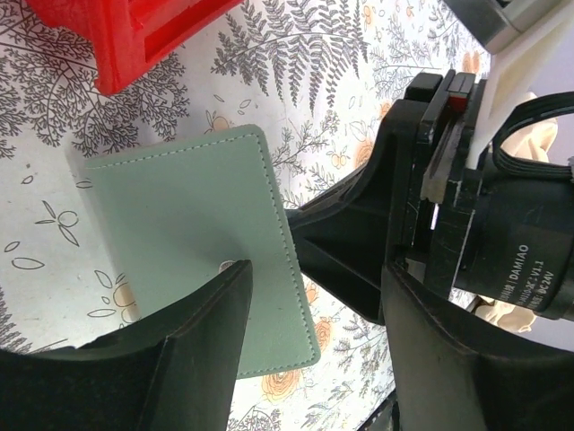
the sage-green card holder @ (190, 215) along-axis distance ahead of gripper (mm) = 15
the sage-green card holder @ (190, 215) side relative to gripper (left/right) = left
